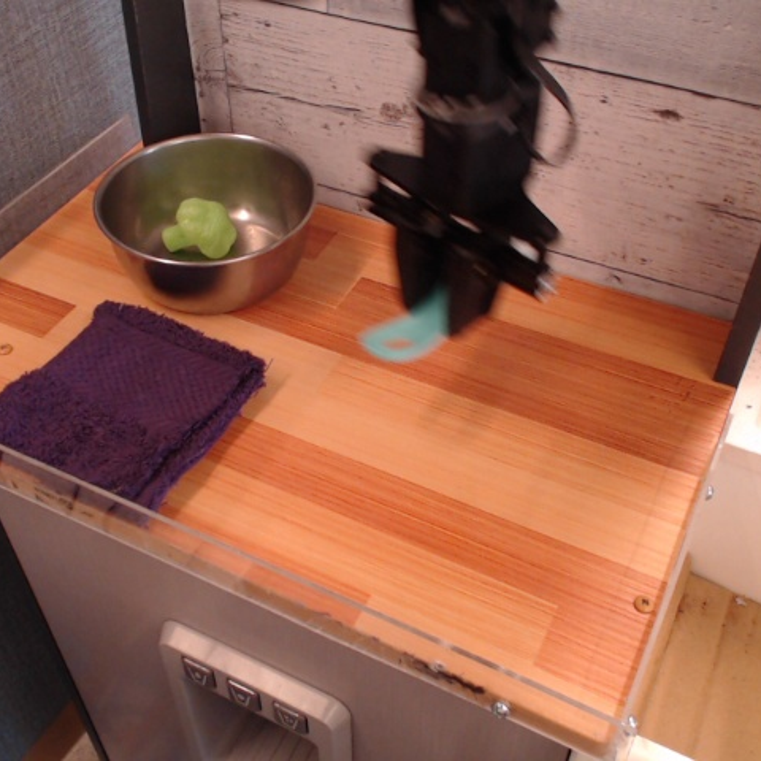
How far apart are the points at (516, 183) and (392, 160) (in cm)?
5.6
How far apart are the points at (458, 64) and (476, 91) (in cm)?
1.2
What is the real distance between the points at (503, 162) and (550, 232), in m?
0.037
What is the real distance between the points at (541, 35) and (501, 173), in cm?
5.8
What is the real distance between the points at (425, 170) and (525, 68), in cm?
5.9
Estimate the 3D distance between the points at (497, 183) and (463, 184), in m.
0.021
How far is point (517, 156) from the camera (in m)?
0.406
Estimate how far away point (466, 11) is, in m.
0.354
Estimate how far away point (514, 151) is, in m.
0.402
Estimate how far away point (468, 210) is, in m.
0.398
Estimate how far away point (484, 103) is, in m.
0.366
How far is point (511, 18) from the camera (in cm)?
34.1
